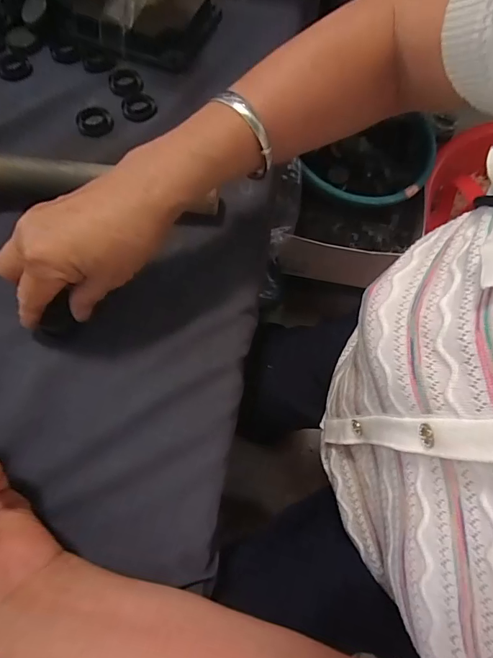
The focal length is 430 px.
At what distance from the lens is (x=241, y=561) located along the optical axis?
0.344 meters

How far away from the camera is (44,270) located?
261mm

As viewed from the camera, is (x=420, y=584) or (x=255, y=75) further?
(x=255, y=75)

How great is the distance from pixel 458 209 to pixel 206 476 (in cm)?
82.2

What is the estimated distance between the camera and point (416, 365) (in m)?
0.221

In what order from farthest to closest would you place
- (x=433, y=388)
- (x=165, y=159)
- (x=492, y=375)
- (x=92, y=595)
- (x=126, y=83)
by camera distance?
1. (x=126, y=83)
2. (x=165, y=159)
3. (x=92, y=595)
4. (x=433, y=388)
5. (x=492, y=375)

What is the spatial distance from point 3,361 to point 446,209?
873 millimetres

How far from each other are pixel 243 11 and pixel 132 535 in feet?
1.809

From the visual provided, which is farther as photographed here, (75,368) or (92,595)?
(75,368)

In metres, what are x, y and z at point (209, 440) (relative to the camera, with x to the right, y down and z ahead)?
(-0.025, 0.080, 0.302)

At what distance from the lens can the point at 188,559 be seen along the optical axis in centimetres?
26.6

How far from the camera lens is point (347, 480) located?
13.53 inches

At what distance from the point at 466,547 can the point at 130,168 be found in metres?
0.278

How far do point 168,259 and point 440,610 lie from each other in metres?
0.296

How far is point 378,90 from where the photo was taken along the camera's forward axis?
0.297 meters

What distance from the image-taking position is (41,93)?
45.0 cm

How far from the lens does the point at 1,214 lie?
38.1cm

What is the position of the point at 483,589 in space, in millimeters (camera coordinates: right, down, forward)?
(105, 115, 181)

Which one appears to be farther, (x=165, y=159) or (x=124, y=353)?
(x=124, y=353)

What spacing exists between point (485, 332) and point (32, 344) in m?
0.305

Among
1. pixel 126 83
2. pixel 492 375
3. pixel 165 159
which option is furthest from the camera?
pixel 126 83

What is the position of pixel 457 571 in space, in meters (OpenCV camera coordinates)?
(0.101, 0.116, 0.196)

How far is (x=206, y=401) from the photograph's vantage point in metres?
0.312
